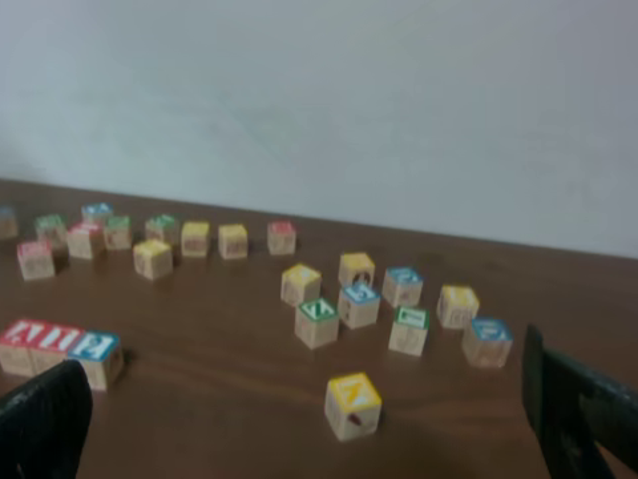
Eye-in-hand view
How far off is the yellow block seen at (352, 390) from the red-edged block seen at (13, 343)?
0.261 meters
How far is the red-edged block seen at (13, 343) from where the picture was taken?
0.329 meters
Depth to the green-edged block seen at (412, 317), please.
0.391 meters
